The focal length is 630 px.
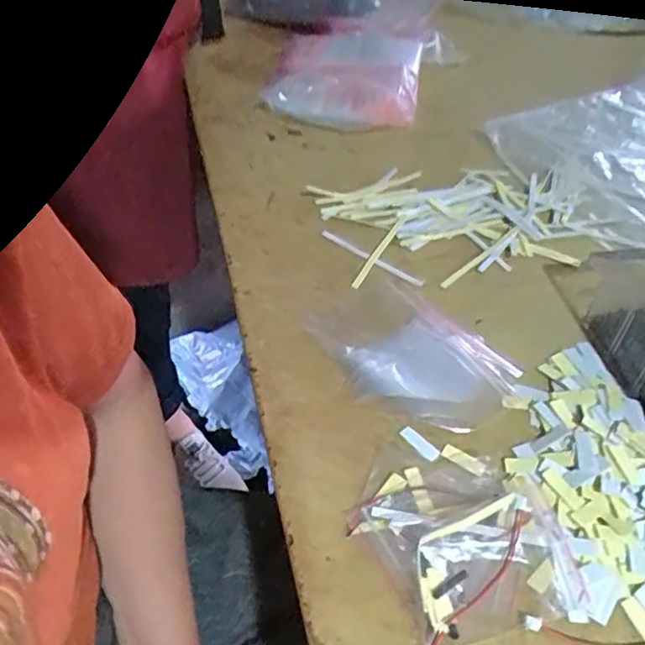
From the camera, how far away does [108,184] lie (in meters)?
0.795

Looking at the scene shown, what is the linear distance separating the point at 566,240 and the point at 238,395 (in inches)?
34.20

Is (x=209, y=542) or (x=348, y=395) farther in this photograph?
(x=209, y=542)

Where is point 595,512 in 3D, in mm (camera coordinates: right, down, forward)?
(160, 112, 368)

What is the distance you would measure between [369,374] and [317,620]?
0.165 metres

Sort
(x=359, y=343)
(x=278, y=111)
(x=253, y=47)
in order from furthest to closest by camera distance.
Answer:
(x=253, y=47) → (x=278, y=111) → (x=359, y=343)

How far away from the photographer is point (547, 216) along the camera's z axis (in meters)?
0.583

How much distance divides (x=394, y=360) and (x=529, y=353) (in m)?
0.102

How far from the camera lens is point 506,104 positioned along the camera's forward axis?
2.227ft

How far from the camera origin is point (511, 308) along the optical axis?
1.628 feet

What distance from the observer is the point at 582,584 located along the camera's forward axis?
0.343m

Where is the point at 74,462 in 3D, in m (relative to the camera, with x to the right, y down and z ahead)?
(-0.138, 0.078, 0.348)

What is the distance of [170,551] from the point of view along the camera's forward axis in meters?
0.444

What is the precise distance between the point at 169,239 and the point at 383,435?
0.496 m

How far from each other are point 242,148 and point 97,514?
370 mm

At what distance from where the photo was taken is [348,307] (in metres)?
0.485

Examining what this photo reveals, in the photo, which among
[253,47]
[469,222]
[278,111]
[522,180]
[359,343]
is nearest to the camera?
[359,343]

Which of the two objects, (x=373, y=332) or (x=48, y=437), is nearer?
(x=48, y=437)

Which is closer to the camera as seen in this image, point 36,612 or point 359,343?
point 36,612

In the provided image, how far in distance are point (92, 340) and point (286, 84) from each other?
416 millimetres

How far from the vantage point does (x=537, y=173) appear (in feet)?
2.004

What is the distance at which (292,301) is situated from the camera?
487 mm

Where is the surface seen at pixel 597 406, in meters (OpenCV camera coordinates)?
(0.185, 0.056, 0.422)
